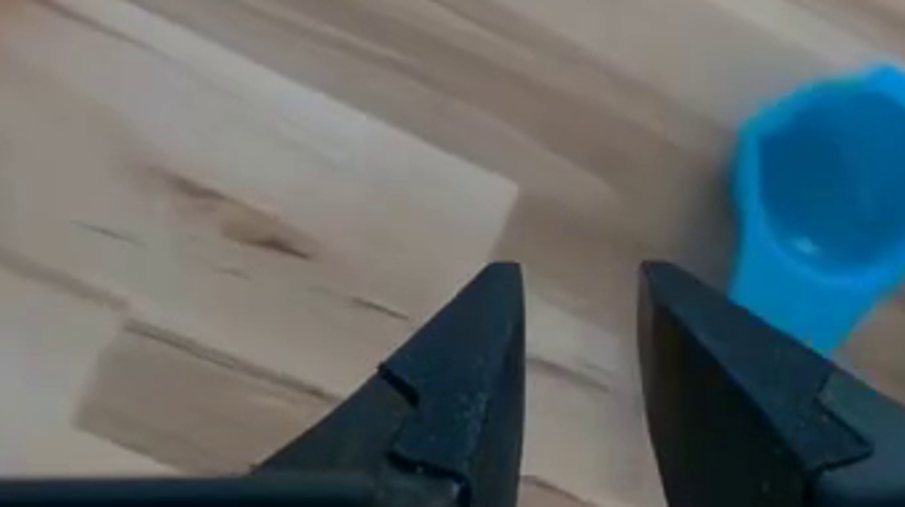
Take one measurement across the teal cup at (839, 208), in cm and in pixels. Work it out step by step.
Physical size ≈ 8.8 cm
Endpoints: (839, 75), (839, 346)
Size in pixels = 346 - 75 = 271 px
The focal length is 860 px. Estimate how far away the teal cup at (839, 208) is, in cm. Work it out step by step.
Depth = focal length · physical size / size in pixels = 860 · 8.8 / 271 = 27.9 cm
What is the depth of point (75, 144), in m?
0.28
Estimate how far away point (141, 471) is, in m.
0.28
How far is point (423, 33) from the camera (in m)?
0.29
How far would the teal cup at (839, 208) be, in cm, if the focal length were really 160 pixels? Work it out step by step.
Depth = focal length · physical size / size in pixels = 160 · 8.8 / 271 = 5.2 cm
